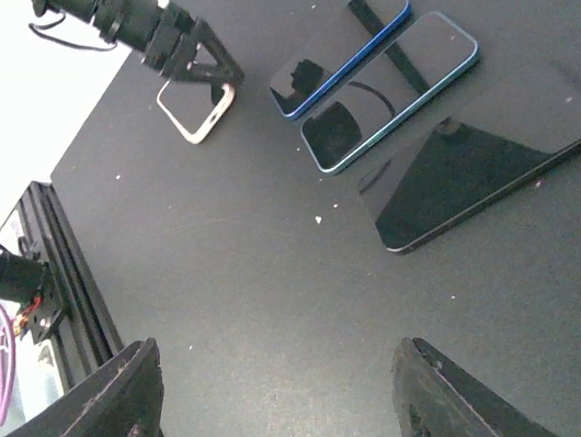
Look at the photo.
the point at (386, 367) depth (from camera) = 0.271 m.
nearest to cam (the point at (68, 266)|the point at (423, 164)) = The point at (423, 164).
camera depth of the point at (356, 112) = 0.359 m.
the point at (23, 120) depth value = 0.764 m.
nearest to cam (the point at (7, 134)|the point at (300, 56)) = The point at (300, 56).
